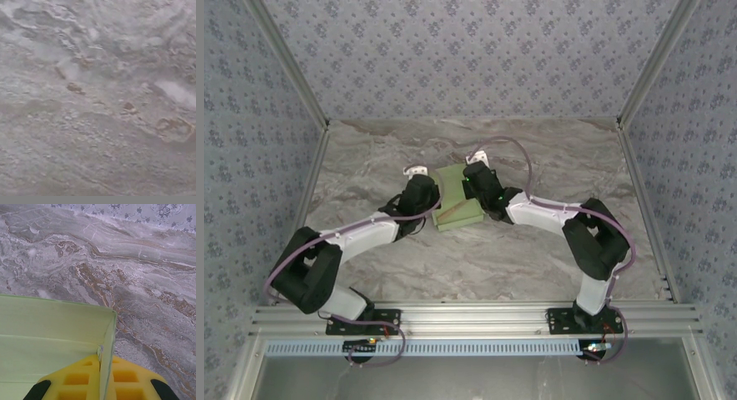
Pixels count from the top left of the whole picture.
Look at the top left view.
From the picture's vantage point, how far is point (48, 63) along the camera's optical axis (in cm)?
26.0

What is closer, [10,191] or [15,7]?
[10,191]

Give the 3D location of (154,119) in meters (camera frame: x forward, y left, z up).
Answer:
(0.236, -0.033, -0.013)

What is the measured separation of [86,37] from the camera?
0.893 ft

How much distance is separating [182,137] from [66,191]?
0.07 meters

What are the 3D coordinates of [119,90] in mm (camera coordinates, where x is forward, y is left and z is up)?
(248, -13, 4)

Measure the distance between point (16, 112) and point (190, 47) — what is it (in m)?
0.12

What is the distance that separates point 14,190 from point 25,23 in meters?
0.11

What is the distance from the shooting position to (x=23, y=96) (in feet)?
0.81

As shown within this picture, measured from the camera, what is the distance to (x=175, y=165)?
0.718 ft

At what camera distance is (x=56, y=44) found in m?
0.27

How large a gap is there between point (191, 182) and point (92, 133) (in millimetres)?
62

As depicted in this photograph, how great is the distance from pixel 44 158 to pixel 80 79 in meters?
0.06

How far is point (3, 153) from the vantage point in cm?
22.5

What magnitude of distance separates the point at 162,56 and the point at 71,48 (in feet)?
0.19

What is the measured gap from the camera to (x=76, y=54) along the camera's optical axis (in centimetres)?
26.4

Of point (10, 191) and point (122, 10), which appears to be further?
point (122, 10)

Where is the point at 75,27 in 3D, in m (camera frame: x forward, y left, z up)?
(0.277, 0.014, 0.046)

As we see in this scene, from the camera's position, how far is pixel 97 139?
0.751 feet

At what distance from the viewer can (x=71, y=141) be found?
0.23 metres

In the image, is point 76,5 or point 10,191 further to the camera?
point 76,5
